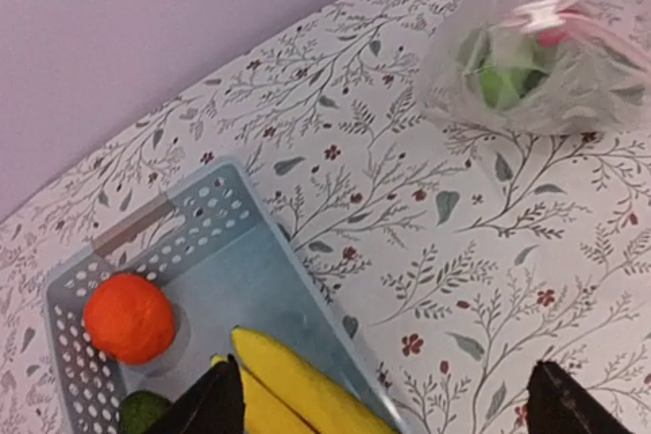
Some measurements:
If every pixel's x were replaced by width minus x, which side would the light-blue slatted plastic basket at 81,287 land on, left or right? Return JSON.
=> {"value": "right"}
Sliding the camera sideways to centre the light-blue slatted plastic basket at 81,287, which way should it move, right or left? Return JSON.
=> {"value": "left"}
